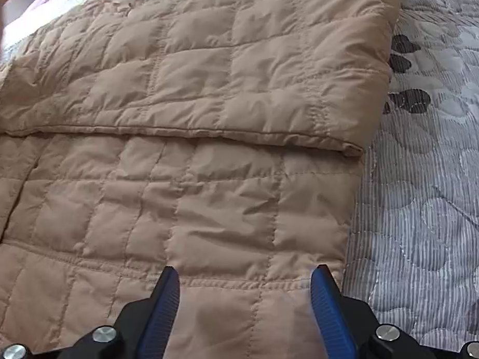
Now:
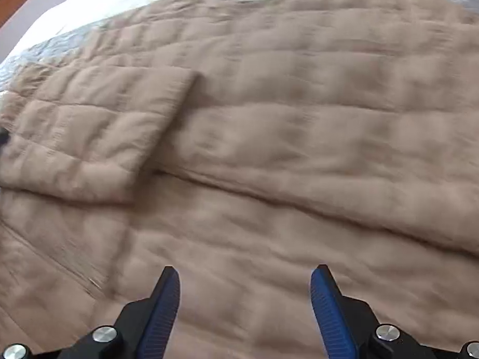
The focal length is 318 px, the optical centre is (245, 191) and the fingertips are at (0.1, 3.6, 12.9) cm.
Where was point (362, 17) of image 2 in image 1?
out of view
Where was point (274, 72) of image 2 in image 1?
[137, 37]
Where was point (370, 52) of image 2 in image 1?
[222, 5]
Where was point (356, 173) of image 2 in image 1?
[188, 97]
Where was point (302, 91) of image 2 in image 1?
[156, 46]
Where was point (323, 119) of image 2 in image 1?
[168, 63]
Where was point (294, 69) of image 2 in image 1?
[152, 31]
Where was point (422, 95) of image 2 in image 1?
[264, 27]
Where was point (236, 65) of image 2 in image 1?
[112, 38]
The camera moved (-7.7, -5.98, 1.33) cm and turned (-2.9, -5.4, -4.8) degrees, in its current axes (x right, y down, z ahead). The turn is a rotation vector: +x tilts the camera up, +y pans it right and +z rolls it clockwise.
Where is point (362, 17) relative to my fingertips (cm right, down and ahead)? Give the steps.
Same point in image 1: out of view, so can't triangulate
Estimated depth ≈ 24.7 cm
Right of the camera ≈ 10.8 cm
Down from the camera ≈ -16.1 cm
From the fingertips = (right, down, depth) - fingertips = (10.8, -16.1, 24.7) - (0.1, 3.6, 12.9) = (10.7, -19.7, 11.8) cm
Between the fingers? no
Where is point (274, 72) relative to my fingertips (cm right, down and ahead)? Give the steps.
Same point in image 1: (137, 37)
Lens distortion: too large to triangulate
Estimated depth ≈ 21.8 cm
Right of the camera ≈ 2.1 cm
Down from the camera ≈ -8.6 cm
From the fingertips = (right, down, depth) - fingertips = (2.1, -8.6, 21.8) - (0.1, 3.6, 12.9) = (2.0, -12.2, 8.9) cm
Between the fingers? no
